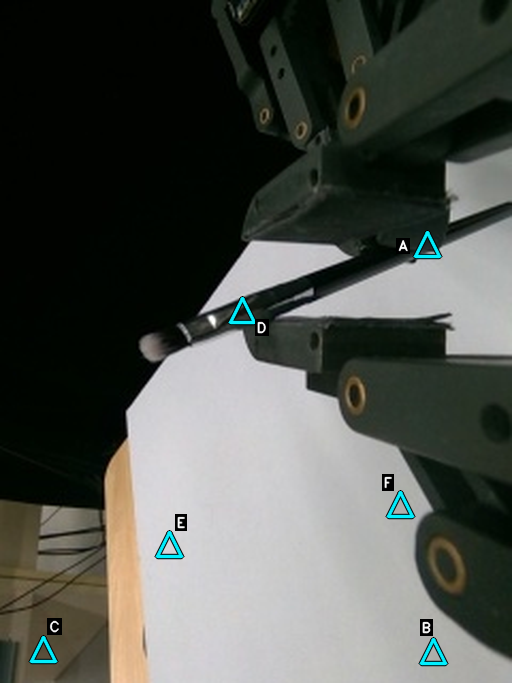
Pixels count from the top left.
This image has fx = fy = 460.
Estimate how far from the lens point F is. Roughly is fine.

10 inches from the camera.

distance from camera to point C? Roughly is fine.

63 inches.

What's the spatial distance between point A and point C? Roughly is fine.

~79 inches

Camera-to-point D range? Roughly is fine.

Roughly 4 inches from the viewpoint.

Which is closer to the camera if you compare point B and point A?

Point A is closest.

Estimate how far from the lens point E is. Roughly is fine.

Its depth is about 16 inches.

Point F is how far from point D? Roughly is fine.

roughly 8 inches

